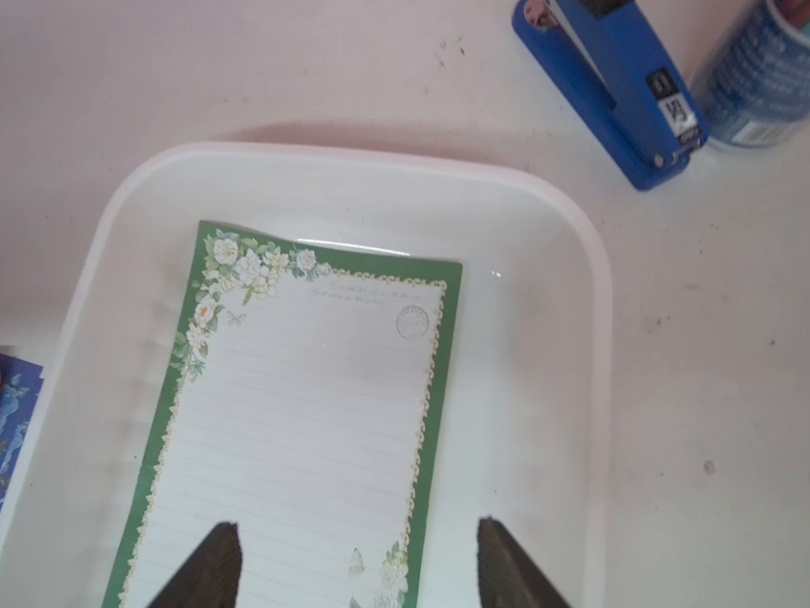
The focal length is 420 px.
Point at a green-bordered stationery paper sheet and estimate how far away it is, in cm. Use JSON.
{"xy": [297, 415], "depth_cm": 25.3}
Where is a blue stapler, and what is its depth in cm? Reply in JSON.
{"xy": [582, 26], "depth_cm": 25.1}
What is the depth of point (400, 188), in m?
0.21
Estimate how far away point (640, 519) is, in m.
0.22
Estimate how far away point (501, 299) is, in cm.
24.7
